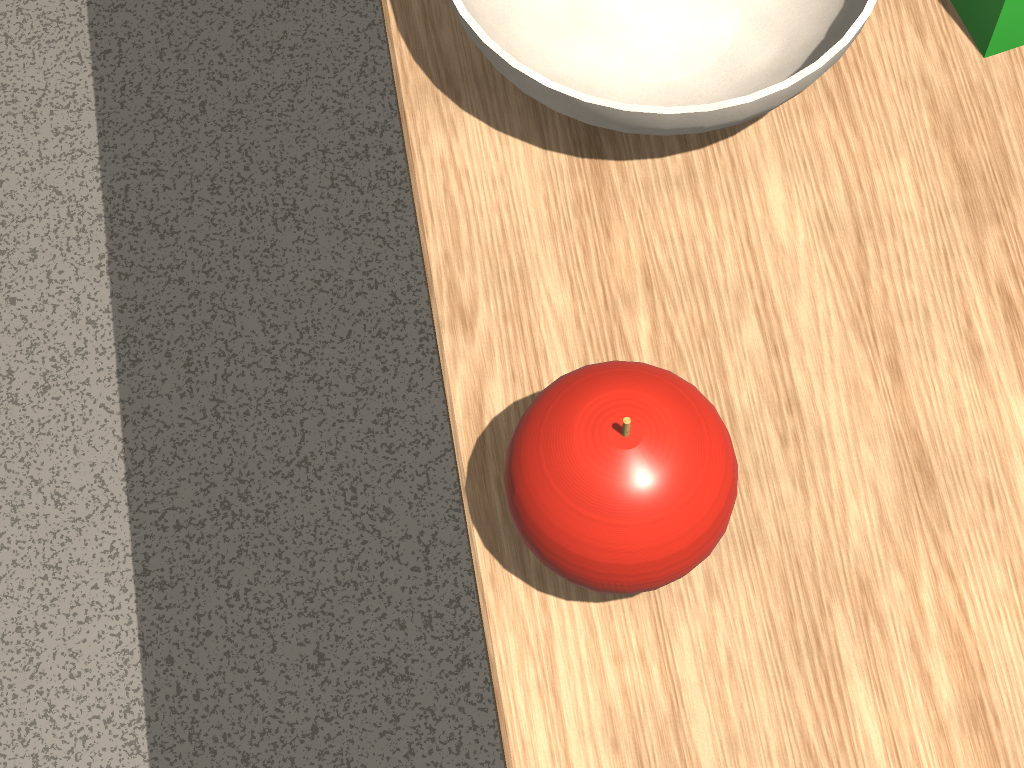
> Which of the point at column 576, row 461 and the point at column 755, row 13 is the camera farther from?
the point at column 755, row 13
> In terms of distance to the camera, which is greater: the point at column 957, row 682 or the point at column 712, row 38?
the point at column 712, row 38
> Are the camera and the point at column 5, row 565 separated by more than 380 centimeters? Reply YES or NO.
NO
